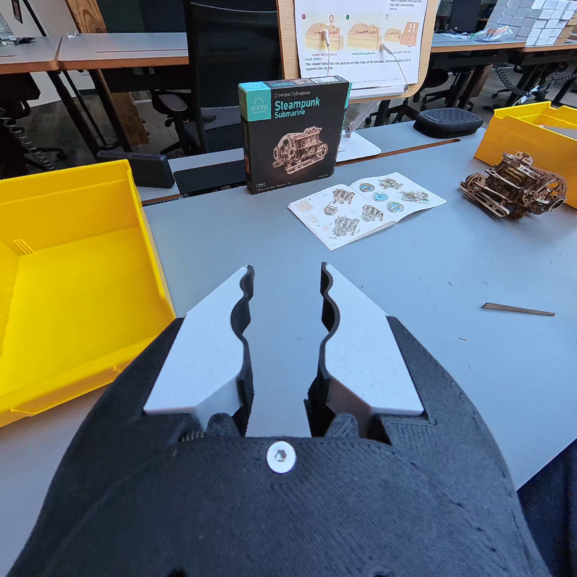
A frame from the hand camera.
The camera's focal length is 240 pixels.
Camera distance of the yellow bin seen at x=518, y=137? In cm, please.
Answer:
I'd estimate 53.6 centimeters.
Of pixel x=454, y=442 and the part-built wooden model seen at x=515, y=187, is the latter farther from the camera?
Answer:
yes
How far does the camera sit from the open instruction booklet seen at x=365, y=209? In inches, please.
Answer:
Looks like 18.0 inches.
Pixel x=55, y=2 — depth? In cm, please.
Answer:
Approximately 255.3 centimeters.
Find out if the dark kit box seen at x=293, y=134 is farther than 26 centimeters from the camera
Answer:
yes
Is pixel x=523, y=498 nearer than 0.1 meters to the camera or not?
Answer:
no
